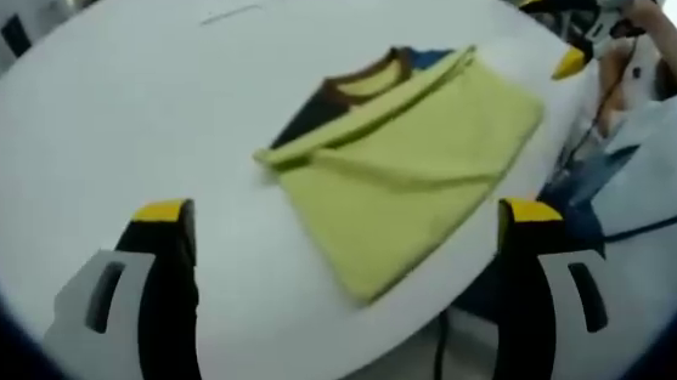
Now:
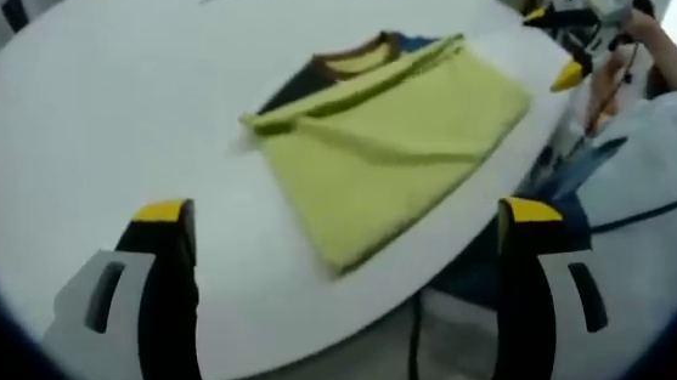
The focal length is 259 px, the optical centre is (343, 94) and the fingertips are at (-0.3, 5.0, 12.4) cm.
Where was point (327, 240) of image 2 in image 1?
[350, 271]
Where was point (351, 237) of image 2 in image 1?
[375, 266]
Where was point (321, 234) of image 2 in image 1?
[344, 266]
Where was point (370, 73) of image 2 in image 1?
[383, 96]
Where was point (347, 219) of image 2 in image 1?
[369, 250]
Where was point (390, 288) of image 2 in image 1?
[413, 312]
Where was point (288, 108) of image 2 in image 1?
[303, 141]
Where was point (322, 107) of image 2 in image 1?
[338, 138]
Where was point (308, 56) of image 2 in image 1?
[319, 81]
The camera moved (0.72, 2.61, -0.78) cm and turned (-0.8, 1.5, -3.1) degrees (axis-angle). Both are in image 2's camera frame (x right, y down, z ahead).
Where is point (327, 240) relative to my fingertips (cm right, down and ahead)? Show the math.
Same point in image 1: (350, 271)
Lens distortion: too large to triangulate
Depth ~ 18.5 cm
Right of the camera ~ -1.3 cm
Down from the camera ~ 11.9 cm
From the fingertips = (right, down, depth) - fingertips = (-1.3, 11.9, 18.5) - (-0.3, 5.0, 12.4) = (-1.0, 6.9, 6.1) cm
If I closed now, would that point be between the fingertips? no
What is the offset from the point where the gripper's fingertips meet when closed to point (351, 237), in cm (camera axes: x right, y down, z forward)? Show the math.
Same point in image 1: (375, 266)
Lens distortion: too large to triangulate
Depth ~ 19.0 cm
Right of the camera ~ 0.7 cm
Down from the camera ~ 11.8 cm
From the fingertips = (right, down, depth) - fingertips = (0.7, 11.8, 19.0) - (-0.3, 5.0, 12.4) = (1.0, 6.8, 6.6) cm
If I closed now, would that point be between the fingertips? no
